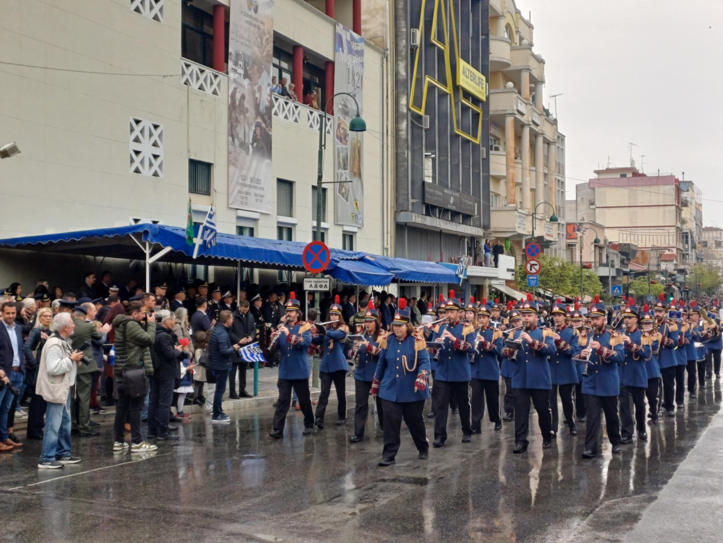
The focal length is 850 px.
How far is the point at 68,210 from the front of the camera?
18.9 meters

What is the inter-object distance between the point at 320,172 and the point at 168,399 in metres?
9.12

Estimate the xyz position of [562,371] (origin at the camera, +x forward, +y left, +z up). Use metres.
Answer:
(12.96, -3.08, -1.53)

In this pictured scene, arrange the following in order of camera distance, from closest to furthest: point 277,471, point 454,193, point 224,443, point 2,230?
point 277,471 < point 224,443 < point 2,230 < point 454,193

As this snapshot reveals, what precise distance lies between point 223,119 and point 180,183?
2900mm

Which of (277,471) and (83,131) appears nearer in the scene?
(277,471)

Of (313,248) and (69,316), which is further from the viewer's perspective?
(313,248)

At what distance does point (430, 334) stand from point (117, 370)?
16.6 feet

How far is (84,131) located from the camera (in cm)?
1945

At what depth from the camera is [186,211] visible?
75.4 feet

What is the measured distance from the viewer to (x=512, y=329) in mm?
13289

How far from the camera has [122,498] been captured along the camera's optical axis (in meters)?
8.42

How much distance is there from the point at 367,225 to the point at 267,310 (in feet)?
40.4

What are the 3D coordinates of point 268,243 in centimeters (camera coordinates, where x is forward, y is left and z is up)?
(2131, 234, 72)

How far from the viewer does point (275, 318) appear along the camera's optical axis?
21.5m

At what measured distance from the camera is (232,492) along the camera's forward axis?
28.5 feet

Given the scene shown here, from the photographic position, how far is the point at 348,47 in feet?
104

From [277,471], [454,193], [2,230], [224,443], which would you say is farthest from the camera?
[454,193]

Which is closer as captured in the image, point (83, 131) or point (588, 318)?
point (588, 318)

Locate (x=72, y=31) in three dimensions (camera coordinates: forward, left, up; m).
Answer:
(19.16, 6.55, 5.43)

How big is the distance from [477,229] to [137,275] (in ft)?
86.6

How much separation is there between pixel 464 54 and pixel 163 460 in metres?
36.3

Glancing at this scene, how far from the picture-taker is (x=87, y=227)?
63.5 ft
